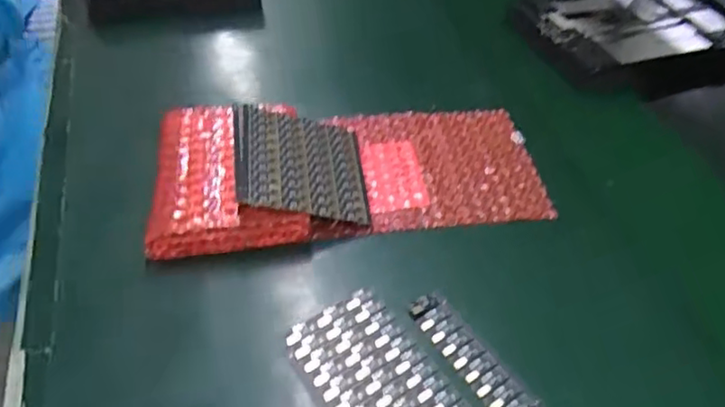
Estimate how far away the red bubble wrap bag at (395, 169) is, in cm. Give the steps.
Edge pixels: (153, 187), (526, 147)
Physical size ≈ 27.2 cm
Apparent size = √((526 − 153)² + (187 − 147)²) = 375 px
Focal length ≈ 630 px
Depth = focal length × physical size / apparent size = 630 × 27.2 / 375 = 45.7 cm
